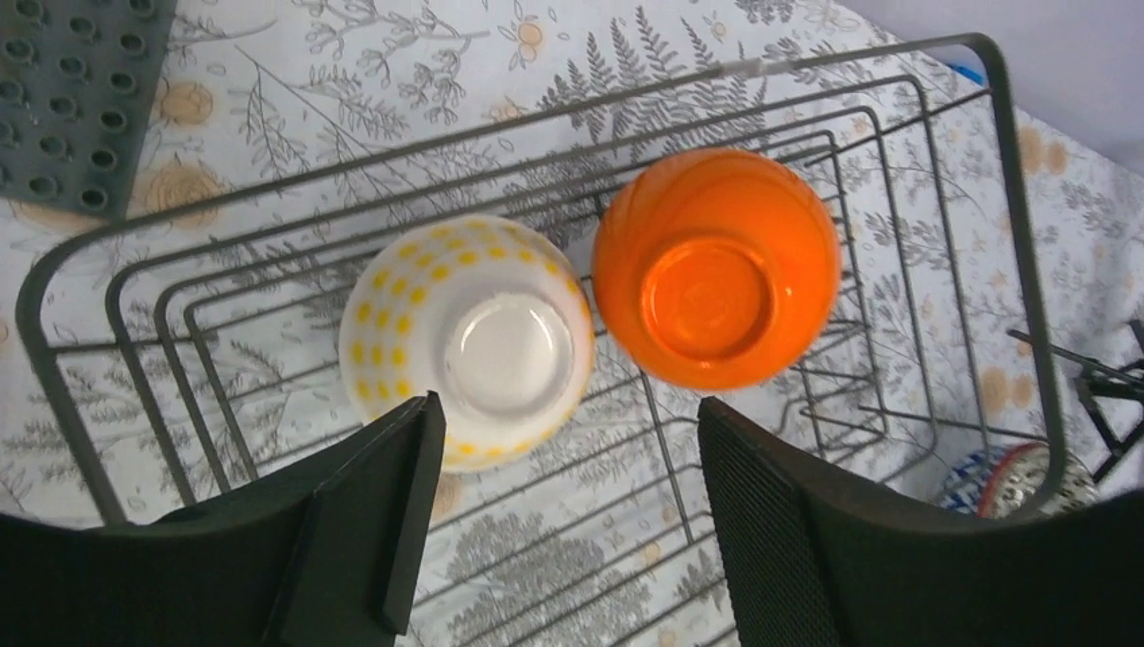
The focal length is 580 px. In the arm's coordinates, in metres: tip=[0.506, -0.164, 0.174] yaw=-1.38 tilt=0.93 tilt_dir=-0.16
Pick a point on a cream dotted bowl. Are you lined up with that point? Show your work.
Cream dotted bowl: pixel (466, 320)
Going straight down, the gripper lands at: (480, 373)
Error right in the picture ~ -0.005 m
Error up in the picture ~ 0.020 m
Picture right, in the arm's axes = (cos(yaw), sin(yaw)) = (cos(-1.38), sin(-1.38)) = (0.190, -0.982)
Picture up, in the arm's axes = (-sin(yaw), cos(yaw)) = (0.982, 0.190)
Move = error right * picture right + error up * picture up = -0.005 * (0.190, -0.982) + 0.020 * (0.982, 0.190) = (0.019, 0.009) m
Target = tip + move = (0.506, -0.164) + (0.019, 0.009) = (0.525, -0.155) m
Distance to move = sqrt(0.019**2 + 0.009**2) = 0.021 m
Lined up (within 0.02 m)? 0.021 >= 0.02, so no
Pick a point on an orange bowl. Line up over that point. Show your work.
Orange bowl: pixel (717, 266)
Going straight down, the gripper lands at: (480, 373)
Error right in the picture ~ 0.087 m
Error up in the picture ~ 0.041 m
Picture right, in the arm's axes = (cos(yaw), sin(yaw)) = (cos(-1.38), sin(-1.38)) = (0.190, -0.982)
Picture up, in the arm's axes = (-sin(yaw), cos(yaw)) = (0.982, 0.190)
Move = error right * picture right + error up * picture up = 0.087 * (0.190, -0.982) + 0.041 * (0.982, 0.190) = (0.057, -0.078) m
Target = tip + move = (0.506, -0.164) + (0.057, -0.078) = (0.563, -0.242) m
Distance to move = sqrt(0.057**2 + (-0.078)**2) = 0.097 m
Lined up before moving (within 0.02 m)? 0.097 >= 0.02, so no
